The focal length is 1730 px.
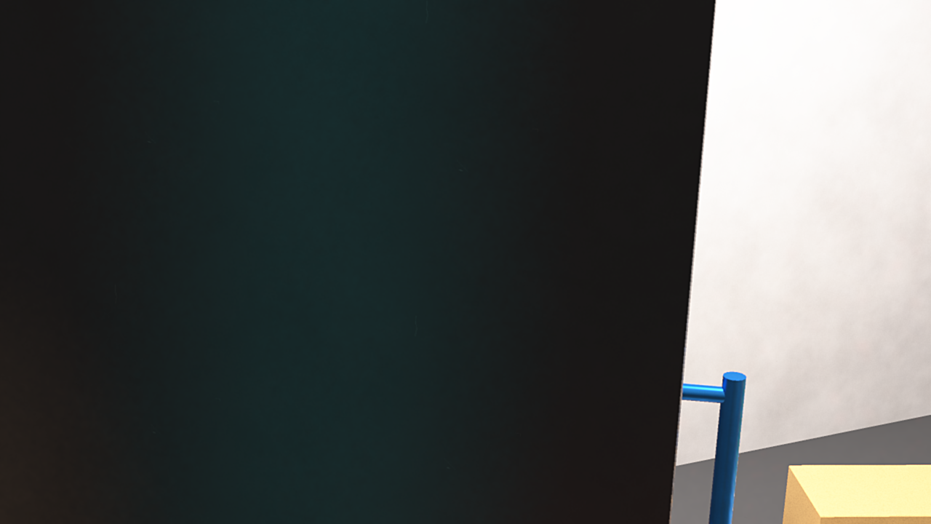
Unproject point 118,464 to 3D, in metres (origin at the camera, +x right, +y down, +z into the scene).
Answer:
(-0.120, 0.070, 0.600)

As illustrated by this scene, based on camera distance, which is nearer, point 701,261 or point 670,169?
point 670,169

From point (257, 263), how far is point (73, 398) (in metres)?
0.086

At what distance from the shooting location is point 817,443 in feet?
5.325

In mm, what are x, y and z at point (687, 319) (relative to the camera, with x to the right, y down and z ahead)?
(70, 18, 547)

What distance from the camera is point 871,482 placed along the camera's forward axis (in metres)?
1.391

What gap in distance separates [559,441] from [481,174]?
93 mm

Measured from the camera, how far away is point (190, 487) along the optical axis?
1.959 feet

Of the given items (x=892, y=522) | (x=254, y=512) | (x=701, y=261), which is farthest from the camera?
(x=701, y=261)

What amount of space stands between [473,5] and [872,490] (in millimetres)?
946

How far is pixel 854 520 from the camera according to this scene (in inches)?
52.59

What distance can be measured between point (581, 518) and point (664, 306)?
0.080 metres

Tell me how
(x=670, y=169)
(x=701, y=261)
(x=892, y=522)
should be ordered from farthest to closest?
(x=701, y=261) → (x=892, y=522) → (x=670, y=169)

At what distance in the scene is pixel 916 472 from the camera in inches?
55.63

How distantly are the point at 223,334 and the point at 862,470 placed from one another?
3.084 ft

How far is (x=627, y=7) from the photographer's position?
51.8 centimetres

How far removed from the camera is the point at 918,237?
1.618 metres

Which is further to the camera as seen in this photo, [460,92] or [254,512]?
[254,512]

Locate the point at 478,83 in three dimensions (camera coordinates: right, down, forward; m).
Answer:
(0.004, -0.055, 0.534)

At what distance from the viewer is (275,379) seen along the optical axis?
57.8 centimetres

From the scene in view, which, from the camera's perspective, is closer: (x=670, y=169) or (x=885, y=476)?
(x=670, y=169)

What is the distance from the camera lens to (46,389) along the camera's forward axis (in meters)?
0.596

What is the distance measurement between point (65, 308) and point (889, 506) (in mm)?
915
